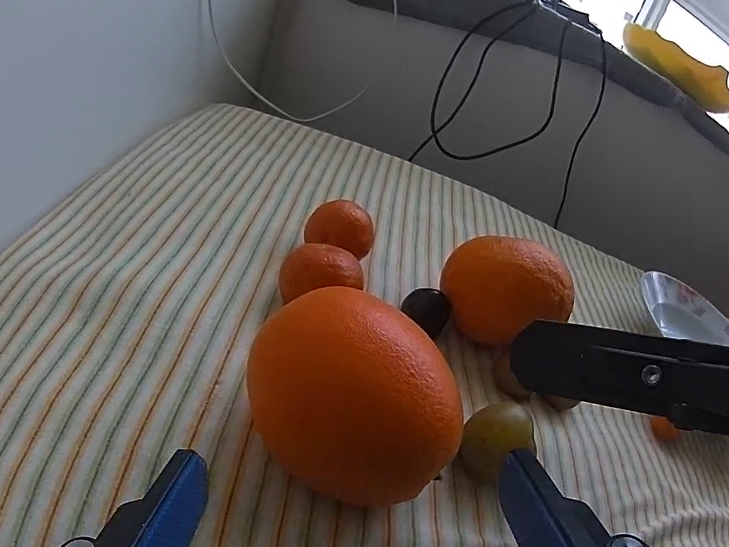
**Question:** Jaw opening for the big orange at (354, 393)? [millimeters] Tell me briefly.
**Answer:** I'd say 71 mm.

